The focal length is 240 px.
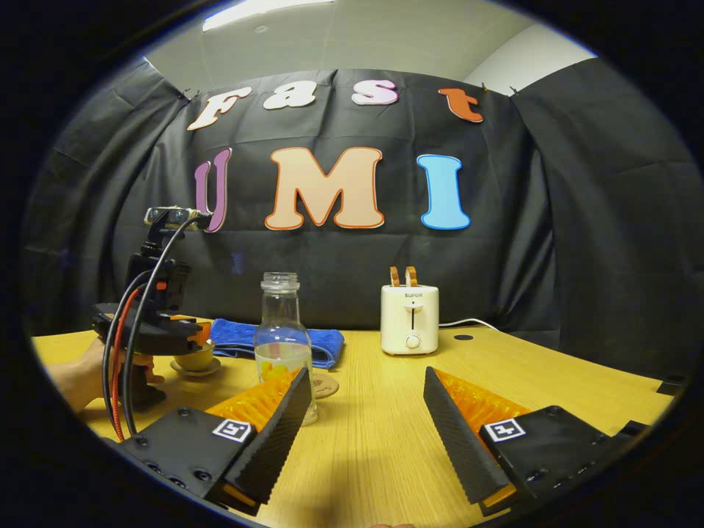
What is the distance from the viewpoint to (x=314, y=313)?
744 mm

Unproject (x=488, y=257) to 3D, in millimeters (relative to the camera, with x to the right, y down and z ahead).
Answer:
(450, -26, 679)

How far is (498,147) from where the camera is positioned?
695 mm

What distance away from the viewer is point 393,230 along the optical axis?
717 mm

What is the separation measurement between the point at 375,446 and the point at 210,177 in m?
0.953

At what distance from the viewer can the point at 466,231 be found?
2.274ft

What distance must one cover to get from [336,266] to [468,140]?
0.763 m

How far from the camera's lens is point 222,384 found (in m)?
0.278

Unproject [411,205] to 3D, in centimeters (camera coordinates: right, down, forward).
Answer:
(19.1, -21.6, 71.7)

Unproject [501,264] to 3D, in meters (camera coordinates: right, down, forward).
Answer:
(0.505, -0.002, 0.676)

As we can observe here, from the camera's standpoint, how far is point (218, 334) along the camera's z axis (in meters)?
0.499

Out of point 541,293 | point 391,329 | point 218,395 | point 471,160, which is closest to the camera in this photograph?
point 218,395

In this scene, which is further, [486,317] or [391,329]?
[486,317]

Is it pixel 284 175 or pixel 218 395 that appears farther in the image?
pixel 284 175

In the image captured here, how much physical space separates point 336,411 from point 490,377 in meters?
0.265

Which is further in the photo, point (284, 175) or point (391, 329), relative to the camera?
point (284, 175)

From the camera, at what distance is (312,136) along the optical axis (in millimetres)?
738

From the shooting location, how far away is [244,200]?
72.9 cm

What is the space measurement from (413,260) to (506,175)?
1.736 ft

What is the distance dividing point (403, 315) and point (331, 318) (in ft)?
1.091

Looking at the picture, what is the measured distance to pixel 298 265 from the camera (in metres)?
0.731

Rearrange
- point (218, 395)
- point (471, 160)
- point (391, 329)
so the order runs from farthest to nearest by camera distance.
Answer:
point (471, 160)
point (391, 329)
point (218, 395)

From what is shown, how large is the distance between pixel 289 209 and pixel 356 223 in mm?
225
